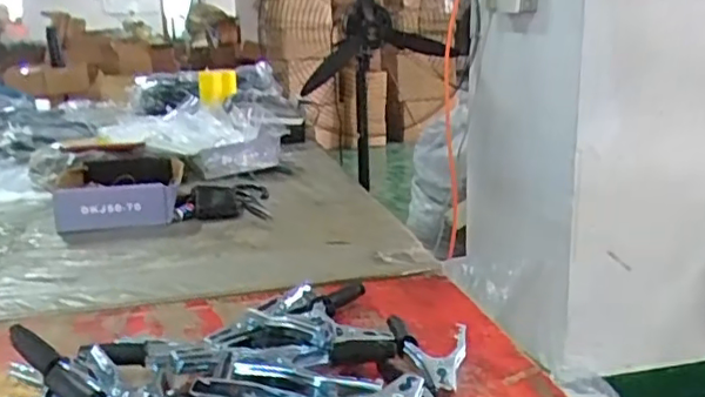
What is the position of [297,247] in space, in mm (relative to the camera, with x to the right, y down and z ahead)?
(-84, 75, 1046)

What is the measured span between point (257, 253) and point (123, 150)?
59.9 centimetres

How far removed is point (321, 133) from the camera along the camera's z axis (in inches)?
97.79

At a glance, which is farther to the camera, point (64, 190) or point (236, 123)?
point (236, 123)

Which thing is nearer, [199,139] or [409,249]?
[409,249]

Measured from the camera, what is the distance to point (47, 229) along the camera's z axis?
3.767 feet

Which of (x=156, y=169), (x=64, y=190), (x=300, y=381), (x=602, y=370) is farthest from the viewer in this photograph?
(x=602, y=370)

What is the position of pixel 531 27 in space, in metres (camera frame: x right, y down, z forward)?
(0.468, -0.447, 1.778)

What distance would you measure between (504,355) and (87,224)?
0.753 m

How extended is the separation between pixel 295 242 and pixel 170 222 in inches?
9.75

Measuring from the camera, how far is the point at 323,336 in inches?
25.36

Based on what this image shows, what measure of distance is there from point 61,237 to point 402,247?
568 mm

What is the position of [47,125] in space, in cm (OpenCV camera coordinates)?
(-87.0, -21.0, 194.1)

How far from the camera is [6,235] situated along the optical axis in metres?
1.132

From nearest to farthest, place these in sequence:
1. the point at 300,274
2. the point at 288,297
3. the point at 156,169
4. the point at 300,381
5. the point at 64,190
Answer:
the point at 300,381, the point at 288,297, the point at 300,274, the point at 64,190, the point at 156,169

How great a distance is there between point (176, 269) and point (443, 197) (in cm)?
209.5

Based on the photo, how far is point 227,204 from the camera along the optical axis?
124.1cm

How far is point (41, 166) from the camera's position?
56.16 inches

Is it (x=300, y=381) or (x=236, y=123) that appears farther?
(x=236, y=123)

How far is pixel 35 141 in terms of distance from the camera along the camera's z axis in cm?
188.3

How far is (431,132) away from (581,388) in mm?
1387

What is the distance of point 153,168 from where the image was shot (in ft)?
4.520

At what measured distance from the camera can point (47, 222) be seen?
117.6 centimetres
